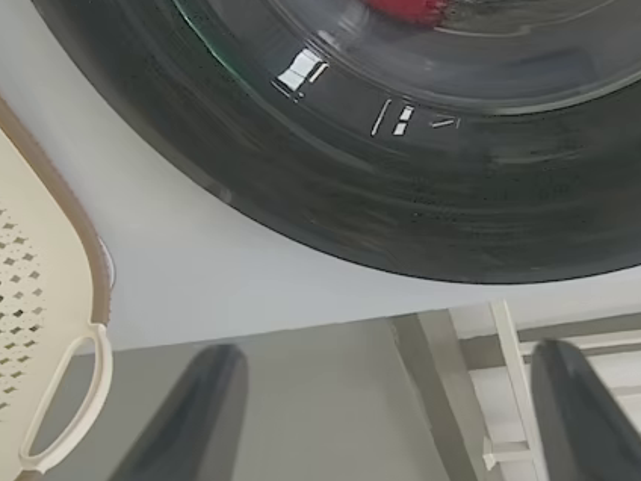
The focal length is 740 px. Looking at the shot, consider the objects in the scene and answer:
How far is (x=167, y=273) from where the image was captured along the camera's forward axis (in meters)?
0.54

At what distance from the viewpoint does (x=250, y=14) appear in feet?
1.31

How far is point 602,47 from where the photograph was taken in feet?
1.27

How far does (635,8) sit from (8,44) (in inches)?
14.02

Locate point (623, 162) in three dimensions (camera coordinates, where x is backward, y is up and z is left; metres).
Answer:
(-0.373, 0.040, -0.158)

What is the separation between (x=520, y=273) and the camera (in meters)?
0.41

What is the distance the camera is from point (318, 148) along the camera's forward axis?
15.88 inches

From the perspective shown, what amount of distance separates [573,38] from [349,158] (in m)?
0.14

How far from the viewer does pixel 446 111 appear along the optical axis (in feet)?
1.32

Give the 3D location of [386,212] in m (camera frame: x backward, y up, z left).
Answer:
(-0.411, 0.015, -0.038)

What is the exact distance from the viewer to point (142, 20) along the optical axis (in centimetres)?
37.8

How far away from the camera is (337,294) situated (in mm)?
521

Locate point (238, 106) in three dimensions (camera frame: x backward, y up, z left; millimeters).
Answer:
(-396, 70, 42)

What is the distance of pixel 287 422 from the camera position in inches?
40.05

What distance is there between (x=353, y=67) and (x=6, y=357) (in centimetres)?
29.4
